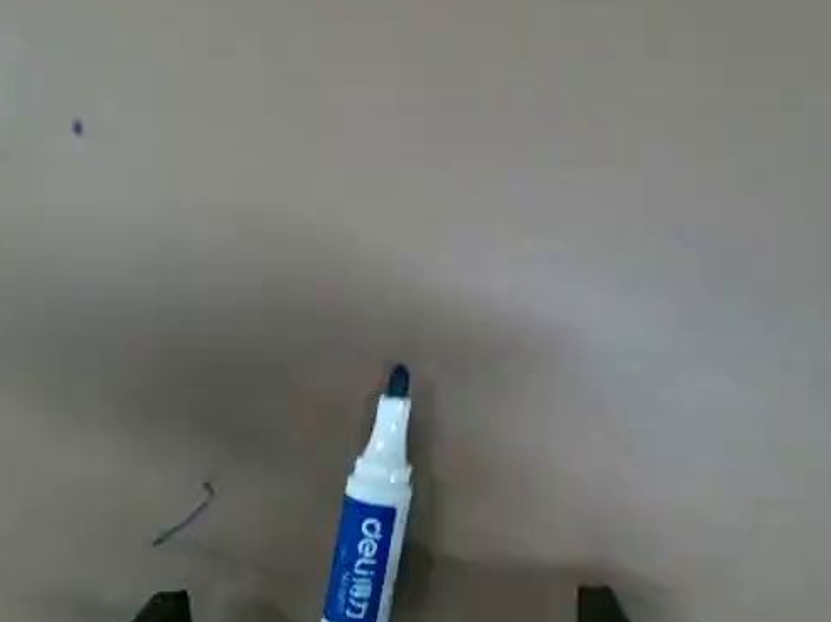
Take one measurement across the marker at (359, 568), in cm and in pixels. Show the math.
Real size ~ 1.5 cm
Edges: (330, 563), (397, 575)
Apparent size = sqrt((397 - 330)**2 + (575 - 563)**2) = 68 px
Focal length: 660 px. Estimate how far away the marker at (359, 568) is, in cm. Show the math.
Distance from the camera = focal length * real size / apparent size = 660 * 1.5 / 68 = 14.6 cm
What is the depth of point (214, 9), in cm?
15.6
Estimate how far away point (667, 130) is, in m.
0.151
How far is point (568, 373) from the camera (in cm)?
15.2
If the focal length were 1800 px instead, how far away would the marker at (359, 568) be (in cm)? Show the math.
Distance from the camera = focal length * real size / apparent size = 1800 * 1.5 / 68 = 39.7 cm
